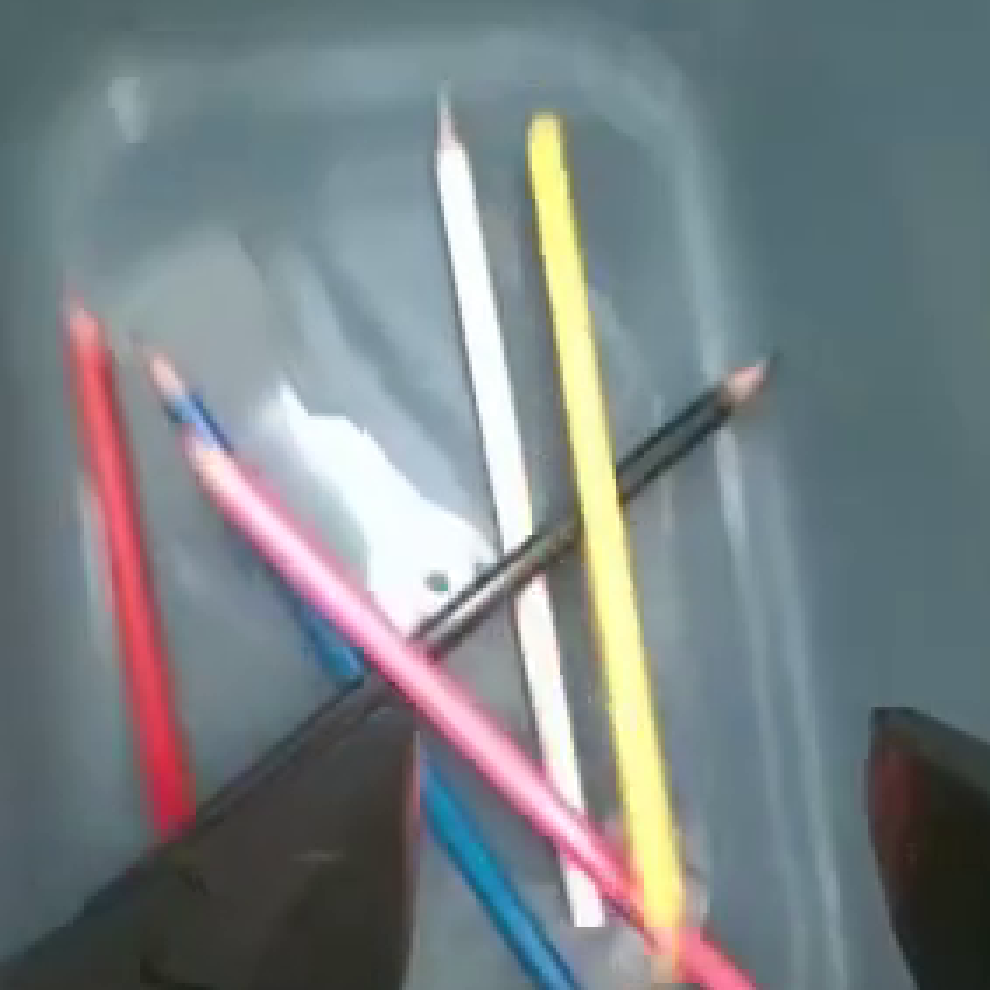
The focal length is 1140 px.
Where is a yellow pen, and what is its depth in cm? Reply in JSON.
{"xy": [638, 743], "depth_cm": 22.4}
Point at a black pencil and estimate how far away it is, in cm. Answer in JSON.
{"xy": [697, 421], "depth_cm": 24.0}
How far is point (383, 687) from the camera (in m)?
0.225
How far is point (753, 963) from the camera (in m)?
0.233
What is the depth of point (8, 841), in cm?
19.2
